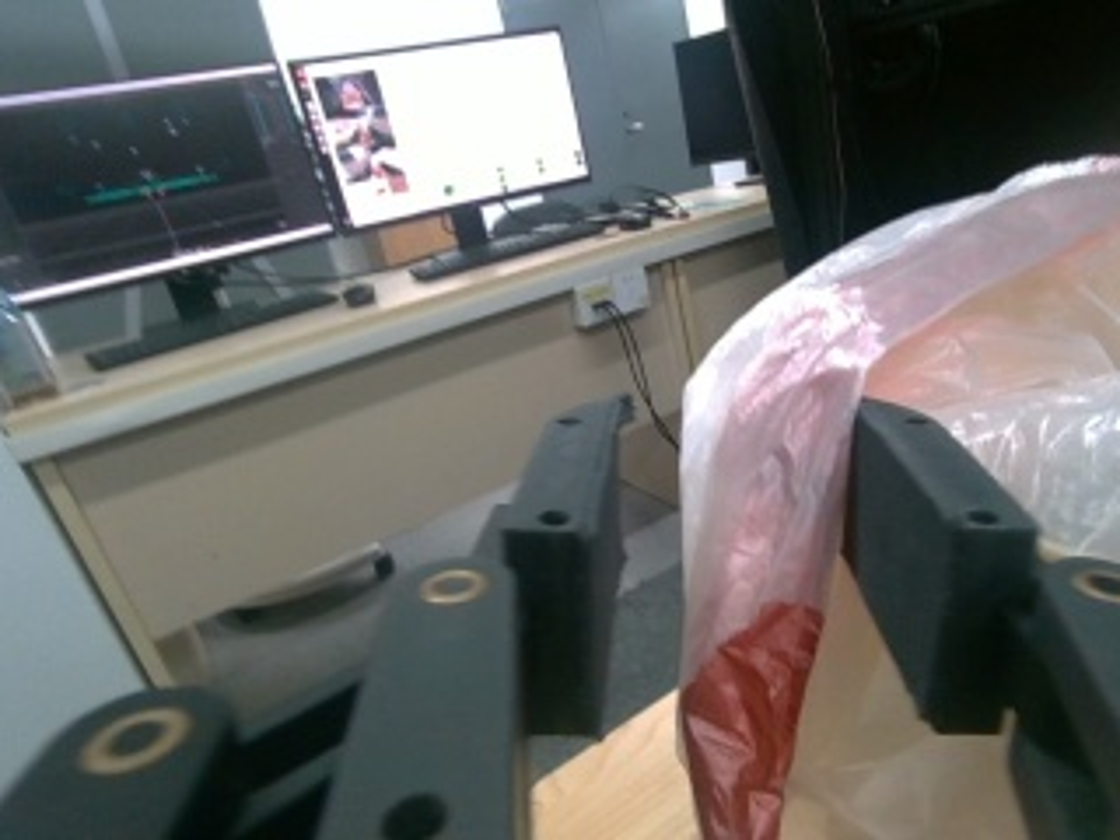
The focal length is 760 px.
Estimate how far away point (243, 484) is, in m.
1.262
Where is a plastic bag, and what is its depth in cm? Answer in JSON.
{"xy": [1048, 288], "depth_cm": 17.2}
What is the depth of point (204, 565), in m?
1.261
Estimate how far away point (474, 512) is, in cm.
214.1
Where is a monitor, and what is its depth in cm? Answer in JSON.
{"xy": [442, 120], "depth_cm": 165.8}
